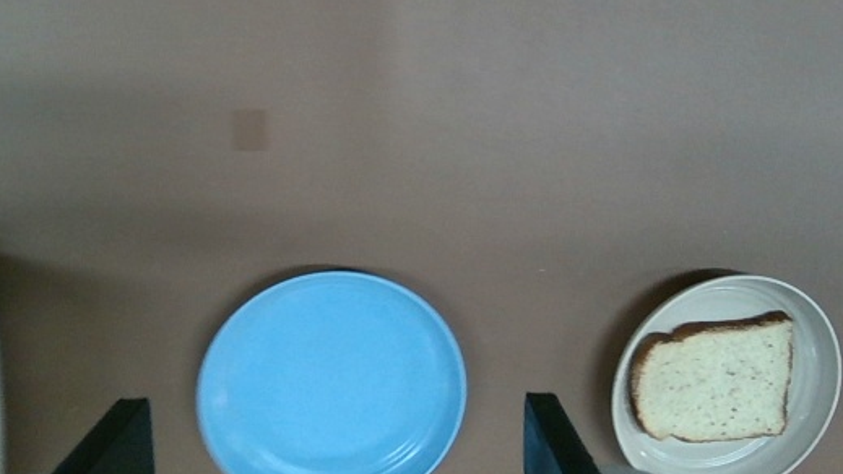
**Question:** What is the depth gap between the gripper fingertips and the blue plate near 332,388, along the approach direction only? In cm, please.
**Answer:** For the fingertips to be even with the blue plate near 332,388, the arm must advance 31.2 centimeters.

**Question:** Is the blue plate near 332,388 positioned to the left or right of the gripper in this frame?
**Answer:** Relative to the gripper, the blue plate near 332,388 is on the left.

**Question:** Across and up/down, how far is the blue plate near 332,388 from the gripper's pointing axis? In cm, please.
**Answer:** In the tool frame, pointing the fingers straight at the blue plate near 332,388 calls for a shift of 2.9 centimeters to the left and 13.3 centimeters down.

